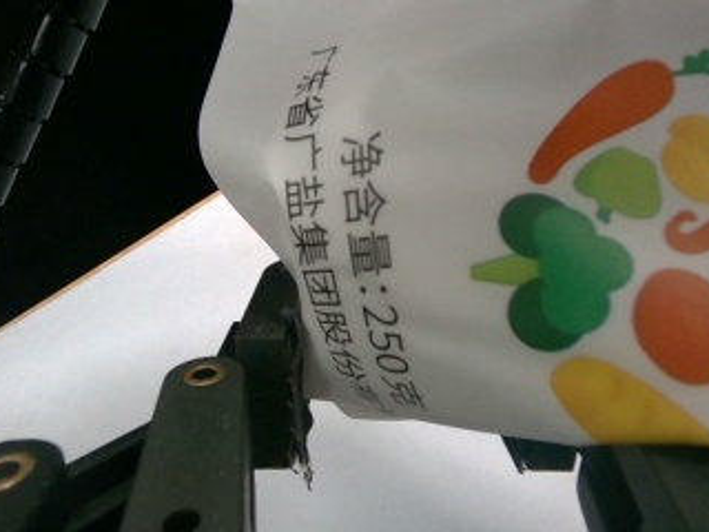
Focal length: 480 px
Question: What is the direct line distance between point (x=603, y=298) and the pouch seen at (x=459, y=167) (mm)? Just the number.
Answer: 24

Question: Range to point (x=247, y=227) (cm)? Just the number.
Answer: 41.0

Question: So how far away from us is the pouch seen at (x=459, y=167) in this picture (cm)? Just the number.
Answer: 6.4

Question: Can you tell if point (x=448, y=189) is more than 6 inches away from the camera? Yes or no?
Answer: no

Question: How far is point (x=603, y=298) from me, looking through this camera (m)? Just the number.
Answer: 0.057

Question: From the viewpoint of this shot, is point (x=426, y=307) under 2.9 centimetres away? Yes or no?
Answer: no

